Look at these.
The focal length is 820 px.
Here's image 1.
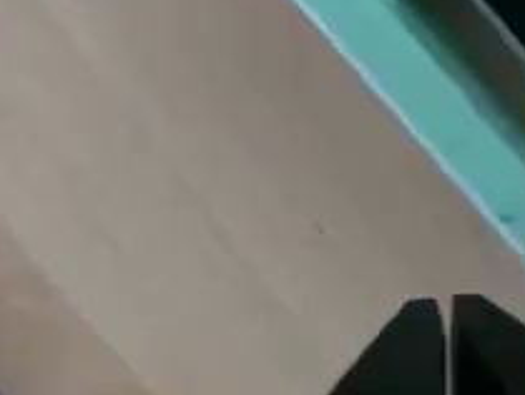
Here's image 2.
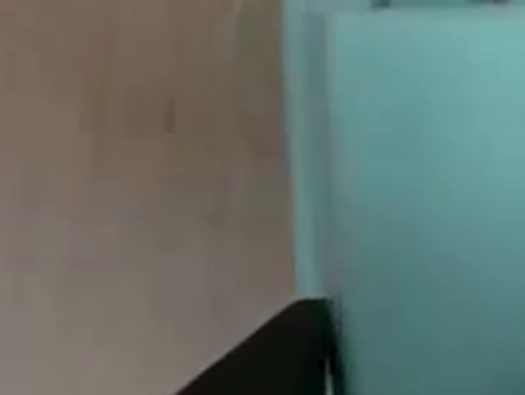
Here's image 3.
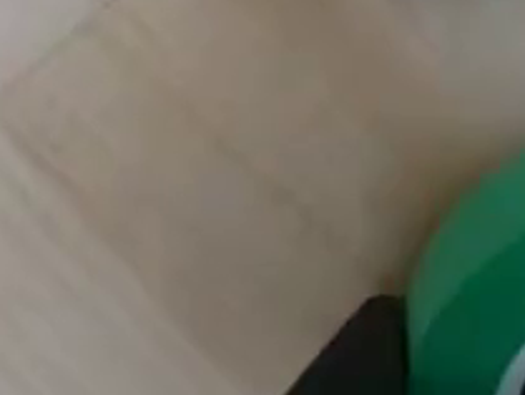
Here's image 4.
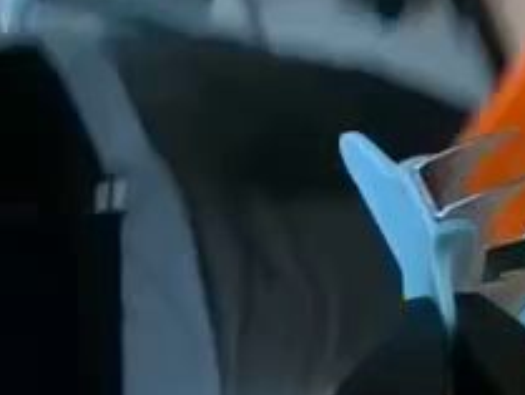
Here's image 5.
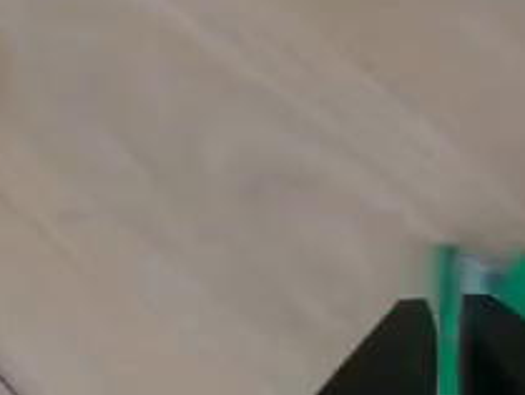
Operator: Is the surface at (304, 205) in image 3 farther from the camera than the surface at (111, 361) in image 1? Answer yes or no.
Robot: No
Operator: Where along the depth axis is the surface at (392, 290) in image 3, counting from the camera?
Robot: 102 mm
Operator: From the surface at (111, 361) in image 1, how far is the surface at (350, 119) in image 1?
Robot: 89 mm
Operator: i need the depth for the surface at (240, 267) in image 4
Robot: 664 mm
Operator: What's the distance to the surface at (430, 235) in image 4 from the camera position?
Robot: 105 mm
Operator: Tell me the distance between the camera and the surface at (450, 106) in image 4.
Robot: 342 mm
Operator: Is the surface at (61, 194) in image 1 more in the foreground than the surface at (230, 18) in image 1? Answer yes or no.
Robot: No
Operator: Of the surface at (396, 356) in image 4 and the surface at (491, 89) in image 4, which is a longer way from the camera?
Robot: The surface at (491, 89) in image 4
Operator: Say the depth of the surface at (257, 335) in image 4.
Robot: 659 mm
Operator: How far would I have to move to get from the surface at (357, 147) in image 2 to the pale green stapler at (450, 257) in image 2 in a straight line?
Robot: 15 mm
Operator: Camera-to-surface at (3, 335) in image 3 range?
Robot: 107 mm
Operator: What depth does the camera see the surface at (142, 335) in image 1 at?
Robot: 198 mm
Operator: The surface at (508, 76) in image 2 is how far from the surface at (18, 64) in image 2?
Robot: 66 mm
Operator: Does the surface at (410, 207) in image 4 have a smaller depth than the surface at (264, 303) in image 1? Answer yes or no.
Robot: Yes
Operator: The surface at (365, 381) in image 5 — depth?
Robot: 77 mm
